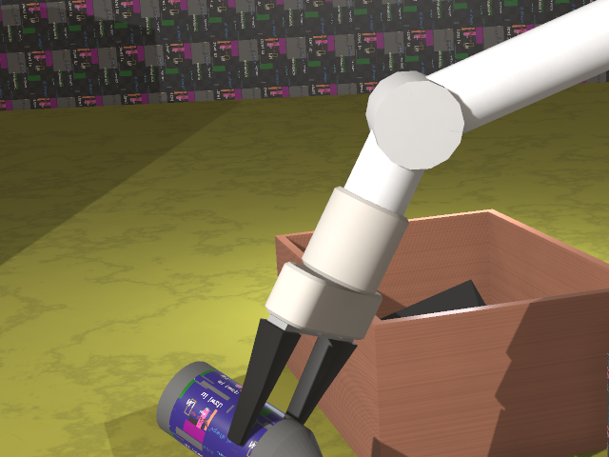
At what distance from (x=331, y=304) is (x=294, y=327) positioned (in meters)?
0.033

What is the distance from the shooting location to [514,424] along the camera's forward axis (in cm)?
120.5

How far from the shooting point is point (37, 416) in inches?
55.85

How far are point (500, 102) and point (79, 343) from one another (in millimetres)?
962

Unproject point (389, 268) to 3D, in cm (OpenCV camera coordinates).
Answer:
(11.2, 5.3, 155.9)

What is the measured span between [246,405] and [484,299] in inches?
30.46

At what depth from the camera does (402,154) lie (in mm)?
875

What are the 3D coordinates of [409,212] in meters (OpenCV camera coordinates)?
(0.208, -0.031, 2.357)

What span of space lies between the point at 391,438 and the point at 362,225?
0.361m

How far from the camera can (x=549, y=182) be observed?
2560 millimetres

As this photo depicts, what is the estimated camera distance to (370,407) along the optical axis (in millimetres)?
1187

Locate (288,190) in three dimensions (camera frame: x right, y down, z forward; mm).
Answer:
(-35, -84, 2639)

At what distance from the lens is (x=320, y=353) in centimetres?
94.9

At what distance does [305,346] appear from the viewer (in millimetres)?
1425

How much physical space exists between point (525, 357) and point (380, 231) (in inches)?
14.67

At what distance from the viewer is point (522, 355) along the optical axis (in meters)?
1.191

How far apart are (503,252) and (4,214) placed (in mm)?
1377

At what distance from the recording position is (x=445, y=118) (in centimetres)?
87.0
